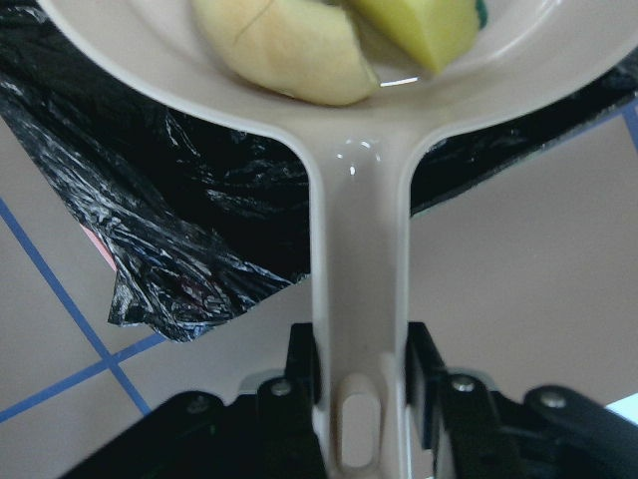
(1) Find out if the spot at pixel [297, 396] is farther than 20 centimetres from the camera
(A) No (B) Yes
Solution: A
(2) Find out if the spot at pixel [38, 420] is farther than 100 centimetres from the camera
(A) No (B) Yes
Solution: A
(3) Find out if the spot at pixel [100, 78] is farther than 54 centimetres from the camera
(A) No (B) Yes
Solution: A
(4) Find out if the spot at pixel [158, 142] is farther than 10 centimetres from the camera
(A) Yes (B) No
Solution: A
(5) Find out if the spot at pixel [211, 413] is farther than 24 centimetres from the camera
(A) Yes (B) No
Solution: B
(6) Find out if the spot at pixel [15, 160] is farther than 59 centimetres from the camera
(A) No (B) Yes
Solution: A
